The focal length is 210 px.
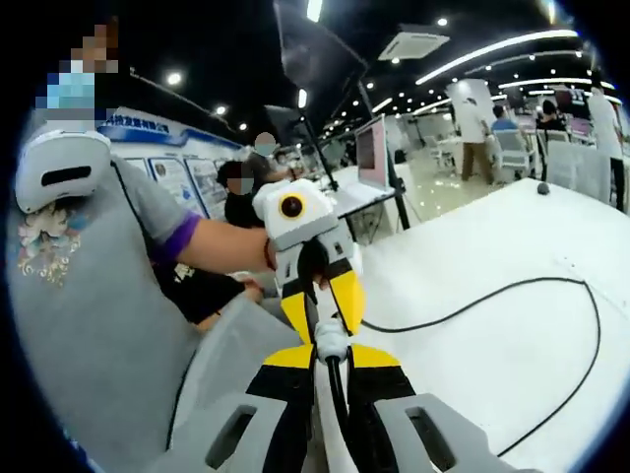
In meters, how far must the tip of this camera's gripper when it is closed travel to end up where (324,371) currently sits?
0.248

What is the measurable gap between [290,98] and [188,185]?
8.578 feet

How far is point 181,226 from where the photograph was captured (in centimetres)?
30.8

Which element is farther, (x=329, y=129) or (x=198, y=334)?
(x=329, y=129)

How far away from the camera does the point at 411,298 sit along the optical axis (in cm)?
40.4

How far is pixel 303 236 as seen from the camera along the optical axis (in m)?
0.208

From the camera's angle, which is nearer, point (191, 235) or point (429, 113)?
point (191, 235)

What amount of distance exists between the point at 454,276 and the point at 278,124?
1.435 m

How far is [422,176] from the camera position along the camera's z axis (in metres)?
4.500

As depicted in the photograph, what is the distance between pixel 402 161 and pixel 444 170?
5.118 feet

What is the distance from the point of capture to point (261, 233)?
361mm

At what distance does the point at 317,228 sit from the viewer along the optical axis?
204mm

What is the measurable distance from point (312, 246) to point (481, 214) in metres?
0.675

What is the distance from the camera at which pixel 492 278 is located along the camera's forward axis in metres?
0.337

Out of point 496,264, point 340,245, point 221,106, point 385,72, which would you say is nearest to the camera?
point 340,245

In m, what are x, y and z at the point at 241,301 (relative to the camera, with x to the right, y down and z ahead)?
(-0.153, 0.100, 0.352)

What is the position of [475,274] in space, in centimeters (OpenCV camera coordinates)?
(33.4, 6.2, 37.3)

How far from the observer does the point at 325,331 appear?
0.382 ft

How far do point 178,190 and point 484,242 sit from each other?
2.361m

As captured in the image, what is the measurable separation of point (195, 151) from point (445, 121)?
5889 mm

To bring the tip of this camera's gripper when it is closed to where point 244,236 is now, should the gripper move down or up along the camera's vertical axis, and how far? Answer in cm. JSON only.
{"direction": "up", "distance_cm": 7.9}

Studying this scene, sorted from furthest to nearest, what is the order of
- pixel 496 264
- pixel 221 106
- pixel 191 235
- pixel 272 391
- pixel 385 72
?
1. pixel 385 72
2. pixel 221 106
3. pixel 496 264
4. pixel 191 235
5. pixel 272 391

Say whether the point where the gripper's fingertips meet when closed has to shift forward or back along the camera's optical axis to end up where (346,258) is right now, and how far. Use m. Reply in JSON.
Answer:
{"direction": "forward", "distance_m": 0.065}

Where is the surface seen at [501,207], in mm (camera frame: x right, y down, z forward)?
(644, -143, 551)

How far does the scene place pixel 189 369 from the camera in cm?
19.8

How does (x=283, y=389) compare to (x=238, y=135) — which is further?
(x=238, y=135)

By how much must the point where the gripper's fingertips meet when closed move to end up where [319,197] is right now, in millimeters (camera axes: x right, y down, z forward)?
(-10, -109, 71)
